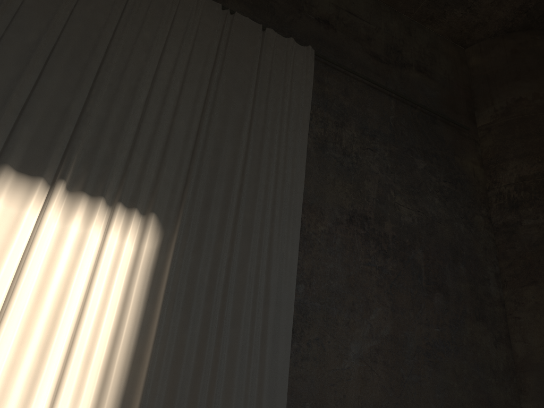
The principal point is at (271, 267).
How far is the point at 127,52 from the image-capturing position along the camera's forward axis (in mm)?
6319

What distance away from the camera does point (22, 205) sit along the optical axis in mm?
4851

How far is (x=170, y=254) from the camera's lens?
5319mm

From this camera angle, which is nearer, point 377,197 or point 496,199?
point 377,197

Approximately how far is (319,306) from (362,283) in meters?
0.85

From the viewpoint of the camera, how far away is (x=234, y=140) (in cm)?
648

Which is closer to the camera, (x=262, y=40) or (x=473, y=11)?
(x=262, y=40)

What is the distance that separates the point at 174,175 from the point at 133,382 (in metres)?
2.61

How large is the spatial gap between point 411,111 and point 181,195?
5.37 metres

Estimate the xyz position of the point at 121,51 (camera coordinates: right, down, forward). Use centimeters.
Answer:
(-203, -291, 630)

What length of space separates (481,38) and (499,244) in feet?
17.8

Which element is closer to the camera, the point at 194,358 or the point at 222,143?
the point at 194,358

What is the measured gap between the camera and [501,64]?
399 inches

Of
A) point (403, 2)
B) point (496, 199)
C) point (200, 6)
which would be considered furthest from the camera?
point (403, 2)

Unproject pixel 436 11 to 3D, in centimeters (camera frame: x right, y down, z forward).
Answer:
(360, -560, 1023)

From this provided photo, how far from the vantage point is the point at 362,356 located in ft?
20.1

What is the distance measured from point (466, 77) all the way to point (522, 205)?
3.73 m

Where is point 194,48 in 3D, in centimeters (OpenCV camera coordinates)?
(-114, -320, 684)

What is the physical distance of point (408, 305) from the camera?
6846mm

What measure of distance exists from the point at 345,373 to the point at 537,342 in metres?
3.46

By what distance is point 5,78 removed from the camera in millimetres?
5378

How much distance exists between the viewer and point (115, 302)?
16.0 ft

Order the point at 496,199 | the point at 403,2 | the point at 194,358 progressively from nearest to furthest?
the point at 194,358 < the point at 496,199 < the point at 403,2
